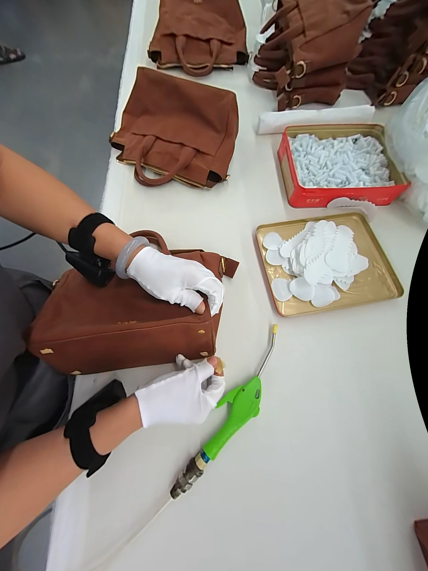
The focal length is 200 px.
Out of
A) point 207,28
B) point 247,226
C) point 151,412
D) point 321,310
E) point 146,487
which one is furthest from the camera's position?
point 207,28

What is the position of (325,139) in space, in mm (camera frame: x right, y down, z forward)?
(279, -363, 511)

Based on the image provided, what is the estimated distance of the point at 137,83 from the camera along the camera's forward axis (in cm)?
47.6

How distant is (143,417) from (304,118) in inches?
28.76

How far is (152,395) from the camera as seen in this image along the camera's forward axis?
255 mm

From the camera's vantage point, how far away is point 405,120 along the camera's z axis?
0.41 meters

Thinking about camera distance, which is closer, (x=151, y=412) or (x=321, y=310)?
(x=151, y=412)

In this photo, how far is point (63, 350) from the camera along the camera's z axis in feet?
0.89

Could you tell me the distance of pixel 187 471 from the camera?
288 millimetres

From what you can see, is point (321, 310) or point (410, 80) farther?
point (410, 80)

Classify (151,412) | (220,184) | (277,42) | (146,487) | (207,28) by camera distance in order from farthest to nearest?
(207,28) > (277,42) > (220,184) > (146,487) > (151,412)

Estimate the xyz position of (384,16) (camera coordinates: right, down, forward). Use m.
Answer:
(0.438, -0.692, 0.526)

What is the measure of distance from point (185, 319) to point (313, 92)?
0.72m

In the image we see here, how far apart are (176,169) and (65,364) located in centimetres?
44.0

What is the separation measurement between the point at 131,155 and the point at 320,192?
17.56 inches

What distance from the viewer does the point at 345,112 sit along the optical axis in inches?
21.10

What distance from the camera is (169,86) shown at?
457 mm

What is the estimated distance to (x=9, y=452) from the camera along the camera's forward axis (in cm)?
22.9

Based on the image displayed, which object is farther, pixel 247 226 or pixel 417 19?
pixel 417 19

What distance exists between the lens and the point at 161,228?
1.555 ft

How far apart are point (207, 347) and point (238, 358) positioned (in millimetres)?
75

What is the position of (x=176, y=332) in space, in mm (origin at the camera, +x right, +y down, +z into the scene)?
(-51, 64, 277)

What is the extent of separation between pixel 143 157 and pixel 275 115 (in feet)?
1.14
